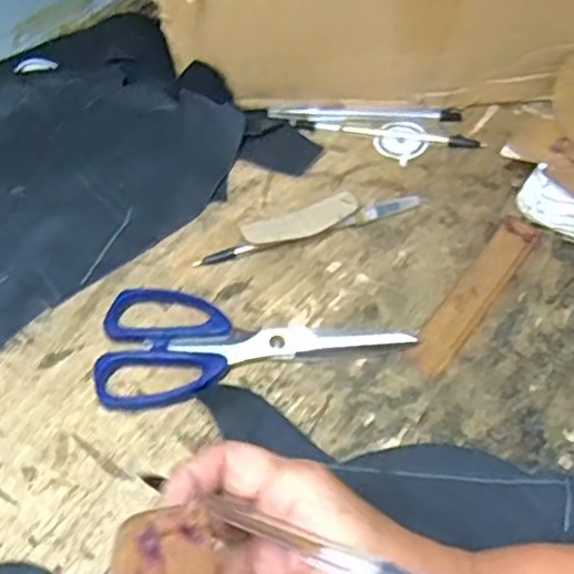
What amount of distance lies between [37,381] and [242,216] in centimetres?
17.5

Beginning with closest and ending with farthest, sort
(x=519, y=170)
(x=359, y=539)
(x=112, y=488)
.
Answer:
(x=359, y=539) < (x=112, y=488) < (x=519, y=170)

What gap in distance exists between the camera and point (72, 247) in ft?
1.62

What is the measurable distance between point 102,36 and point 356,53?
10.43 inches

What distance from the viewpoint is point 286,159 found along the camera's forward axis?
53.3cm

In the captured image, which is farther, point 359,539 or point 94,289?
point 94,289

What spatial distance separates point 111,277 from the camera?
47.7 centimetres

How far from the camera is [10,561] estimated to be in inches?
14.65

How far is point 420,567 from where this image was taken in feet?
0.86

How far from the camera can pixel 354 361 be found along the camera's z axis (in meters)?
0.43

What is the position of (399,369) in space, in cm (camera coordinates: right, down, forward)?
(6.6, 4.8, 42.0)

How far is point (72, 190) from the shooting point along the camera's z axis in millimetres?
517

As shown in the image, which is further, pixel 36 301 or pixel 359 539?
pixel 36 301

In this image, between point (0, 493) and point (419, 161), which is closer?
point (0, 493)

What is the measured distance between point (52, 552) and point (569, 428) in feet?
0.92

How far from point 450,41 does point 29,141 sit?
323mm

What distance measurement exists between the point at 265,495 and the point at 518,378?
0.19 meters

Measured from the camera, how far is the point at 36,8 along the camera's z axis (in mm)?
623

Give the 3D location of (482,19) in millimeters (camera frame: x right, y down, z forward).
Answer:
(131, -180, 476)

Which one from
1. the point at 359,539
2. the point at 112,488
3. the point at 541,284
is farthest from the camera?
the point at 541,284

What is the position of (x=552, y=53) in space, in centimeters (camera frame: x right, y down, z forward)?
(19.0, -16.7, 51.1)

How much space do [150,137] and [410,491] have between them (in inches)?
12.66

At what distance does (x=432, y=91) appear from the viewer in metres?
0.54
